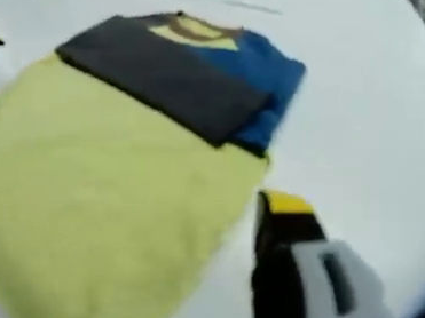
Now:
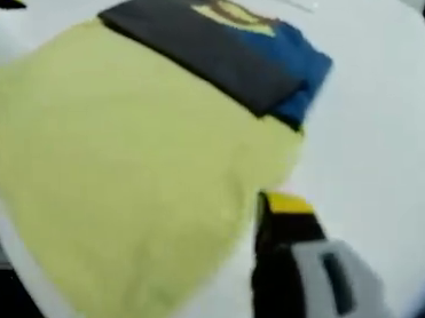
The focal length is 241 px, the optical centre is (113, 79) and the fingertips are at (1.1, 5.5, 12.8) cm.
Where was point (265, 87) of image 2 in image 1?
[221, 112]
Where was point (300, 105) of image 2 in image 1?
[266, 126]
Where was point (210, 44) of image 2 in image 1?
[165, 68]
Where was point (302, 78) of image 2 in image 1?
[270, 91]
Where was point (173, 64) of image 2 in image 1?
[126, 96]
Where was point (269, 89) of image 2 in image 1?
[228, 113]
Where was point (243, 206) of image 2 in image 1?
[197, 251]
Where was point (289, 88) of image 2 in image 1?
[251, 108]
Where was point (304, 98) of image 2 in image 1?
[271, 117]
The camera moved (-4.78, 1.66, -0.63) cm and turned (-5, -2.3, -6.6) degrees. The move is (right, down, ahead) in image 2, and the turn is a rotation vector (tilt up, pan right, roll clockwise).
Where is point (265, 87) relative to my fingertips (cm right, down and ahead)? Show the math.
In image 1: (221, 112)
Lens distortion: too large to triangulate
Depth by eye: about 21.8 cm
Right of the camera: about 15.9 cm
Down from the camera: about 0.9 cm
From the fingertips = (right, down, depth) - fingertips = (15.9, 0.9, 21.8) - (1.1, 5.5, 12.8) = (14.8, -4.6, 9.0) cm
Between the fingers? no
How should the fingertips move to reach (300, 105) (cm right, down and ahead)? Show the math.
In image 1: (266, 126)
Lens distortion: too large to triangulate
Depth by eye: about 18.8 cm
Right of the camera: about 18.8 cm
Down from the camera: about 2.7 cm
From the fingertips = (right, down, depth) - fingertips = (18.8, 2.7, 18.8) - (1.1, 5.5, 12.8) = (17.7, -2.8, 6.0) cm
Between the fingers? no
